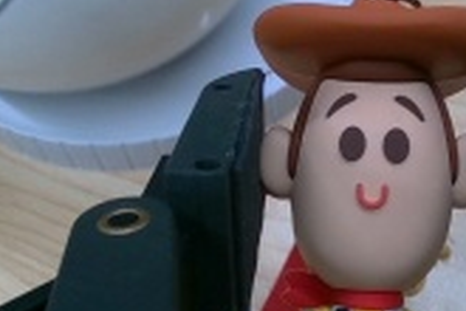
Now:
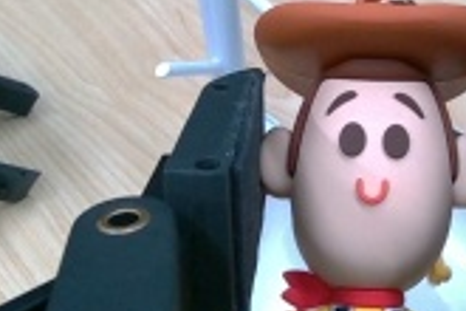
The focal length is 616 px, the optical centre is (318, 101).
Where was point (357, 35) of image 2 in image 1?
moved
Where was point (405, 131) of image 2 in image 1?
moved
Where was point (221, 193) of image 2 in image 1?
on the gripper
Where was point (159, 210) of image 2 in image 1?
on the gripper
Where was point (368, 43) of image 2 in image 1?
moved
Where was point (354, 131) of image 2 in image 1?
moved
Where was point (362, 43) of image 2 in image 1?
moved
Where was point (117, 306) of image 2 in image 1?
on the gripper
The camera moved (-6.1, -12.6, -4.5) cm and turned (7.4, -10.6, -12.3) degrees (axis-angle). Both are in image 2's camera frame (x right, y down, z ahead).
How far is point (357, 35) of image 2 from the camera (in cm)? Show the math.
Same point in image 1: it moved, so can't triangulate
Depth ≈ 9.1 cm
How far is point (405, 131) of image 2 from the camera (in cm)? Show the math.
Same point in image 1: it moved, so can't triangulate
Depth ≈ 9.1 cm
